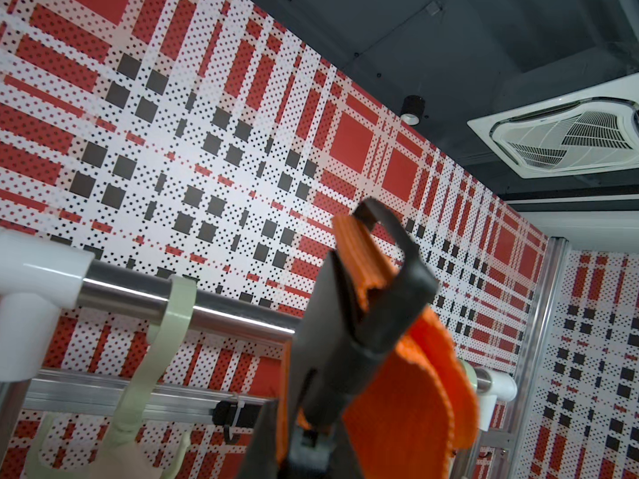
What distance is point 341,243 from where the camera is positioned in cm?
7.2

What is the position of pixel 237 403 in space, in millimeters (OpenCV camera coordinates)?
(-107, 201, 381)

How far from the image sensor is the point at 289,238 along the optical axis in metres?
0.441

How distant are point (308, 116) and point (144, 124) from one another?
220 millimetres

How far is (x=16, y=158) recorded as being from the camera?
0.909ft

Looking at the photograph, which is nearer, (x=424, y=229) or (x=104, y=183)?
(x=104, y=183)

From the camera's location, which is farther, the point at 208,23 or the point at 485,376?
the point at 208,23

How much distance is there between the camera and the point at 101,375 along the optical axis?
1.057ft

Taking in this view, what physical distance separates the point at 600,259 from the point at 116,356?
3.315ft

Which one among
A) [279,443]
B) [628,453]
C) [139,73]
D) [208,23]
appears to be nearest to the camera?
[279,443]

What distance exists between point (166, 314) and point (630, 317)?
936 mm

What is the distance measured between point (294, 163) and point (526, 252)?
26.07 inches

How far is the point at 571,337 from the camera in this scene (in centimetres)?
76.4

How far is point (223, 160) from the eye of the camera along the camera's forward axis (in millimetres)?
384

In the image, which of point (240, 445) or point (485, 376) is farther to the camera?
point (240, 445)

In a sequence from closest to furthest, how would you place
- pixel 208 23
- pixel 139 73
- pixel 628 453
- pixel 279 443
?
pixel 279 443, pixel 139 73, pixel 208 23, pixel 628 453

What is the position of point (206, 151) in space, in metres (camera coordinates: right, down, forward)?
(-0.144, -0.104, 0.372)

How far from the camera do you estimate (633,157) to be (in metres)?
2.210

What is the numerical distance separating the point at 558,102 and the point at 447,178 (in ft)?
6.478

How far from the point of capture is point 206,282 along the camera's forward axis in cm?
38.4

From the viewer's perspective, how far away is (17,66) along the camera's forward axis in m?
0.274

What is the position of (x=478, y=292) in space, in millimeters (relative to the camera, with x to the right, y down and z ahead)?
(346, 111, 690)

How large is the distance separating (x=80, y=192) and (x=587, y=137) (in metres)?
2.823
